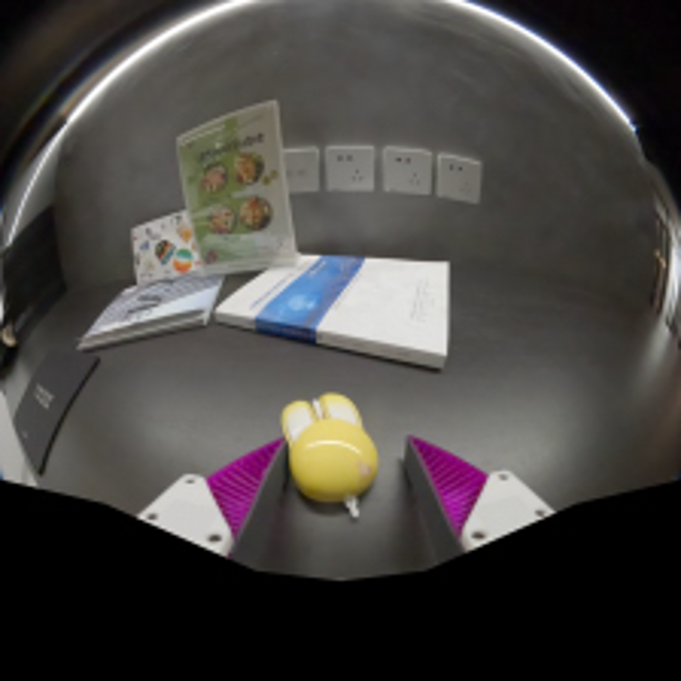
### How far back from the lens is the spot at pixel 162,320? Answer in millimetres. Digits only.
334

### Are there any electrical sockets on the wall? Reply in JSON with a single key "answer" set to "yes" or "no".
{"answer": "yes"}

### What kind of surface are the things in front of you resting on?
They are resting on a smooth, dark grey tabletop.

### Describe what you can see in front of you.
A yellow object with rabbit-like ears sits between my two gripper fingers, which have purple ridged parts. Behind it are a white box or book with a blue band, a smaller stack of flat items, and an upright green sign with pictures of food. A row of white sockets runs along the grey wall at the back.

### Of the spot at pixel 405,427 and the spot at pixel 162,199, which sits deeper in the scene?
spot at pixel 162,199

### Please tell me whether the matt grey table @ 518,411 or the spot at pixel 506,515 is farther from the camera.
matt grey table @ 518,411

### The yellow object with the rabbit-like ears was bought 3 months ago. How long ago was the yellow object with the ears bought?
It was bought 3 months ago.

